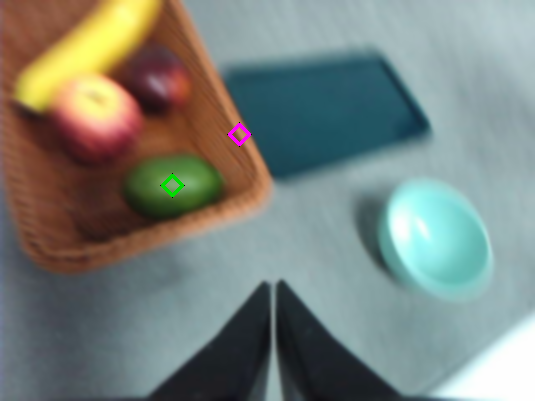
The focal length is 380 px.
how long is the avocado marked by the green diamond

8.2 centimeters

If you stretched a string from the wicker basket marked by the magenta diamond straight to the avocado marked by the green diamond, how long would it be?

8.4 centimeters

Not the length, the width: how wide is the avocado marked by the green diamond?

5.4 centimeters

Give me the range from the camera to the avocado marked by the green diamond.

31.9 centimeters

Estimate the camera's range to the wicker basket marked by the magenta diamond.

36.1 centimeters

